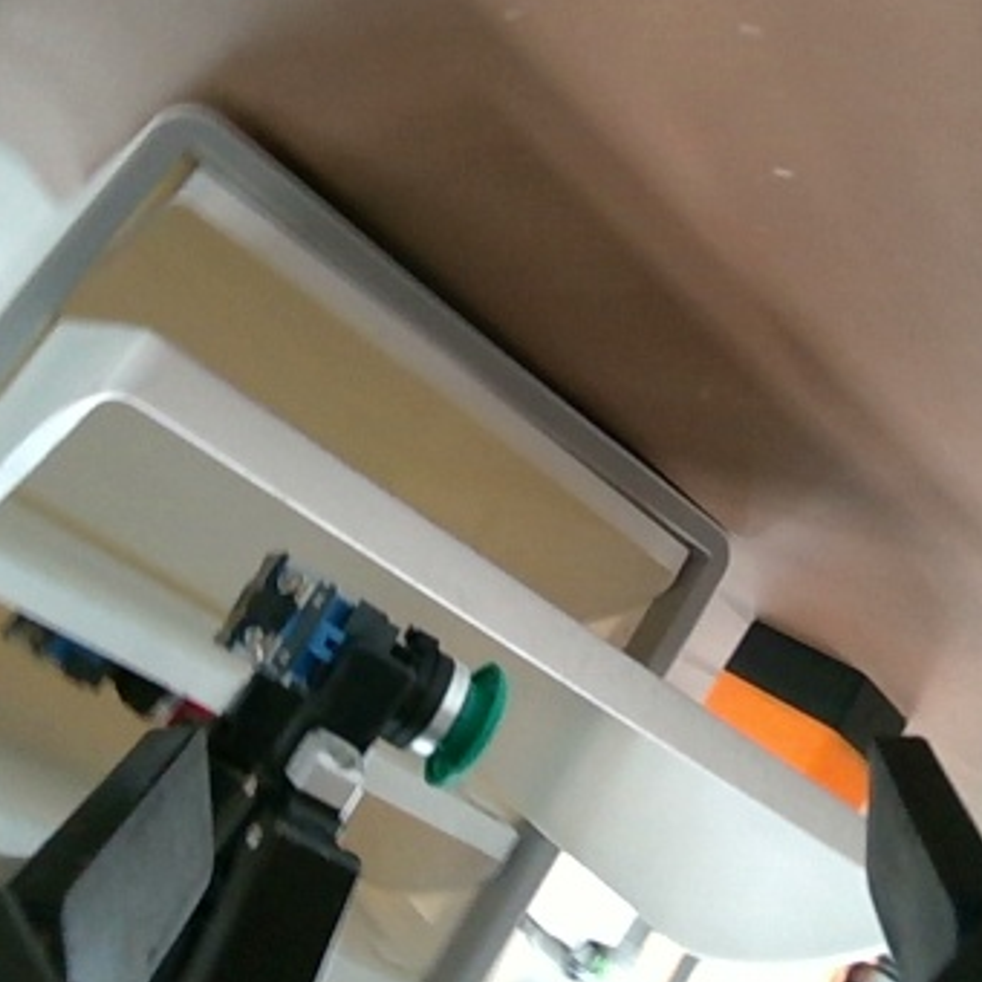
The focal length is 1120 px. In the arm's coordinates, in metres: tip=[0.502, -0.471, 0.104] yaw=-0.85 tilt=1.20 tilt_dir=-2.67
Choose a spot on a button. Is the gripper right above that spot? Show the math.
Button: pixel (452, 717)
Where the gripper would land: (883, 215)
Error right in the picture ~ -0.033 m
Error up in the picture ~ -0.109 m
Picture right, in the arm's axes = (cos(yaw), sin(yaw)) = (cos(-0.85), sin(-0.85)) = (0.660, -0.751)
Picture up, in the arm's axes = (-sin(yaw), cos(yaw)) = (0.751, 0.660)
Move = error right * picture right + error up * picture up = -0.033 * (0.660, -0.751) + (-0.109) * (0.751, 0.660) = (-0.104, -0.047) m
New position = tip + move = (0.502, -0.471) + (-0.104, -0.047) = (0.398, -0.518) m
Length of the move = sqrt((-0.104)**2 + (-0.047)**2) = 0.114 m
Lined up (within 0.02 m)? 0.114 >= 0.02, so no
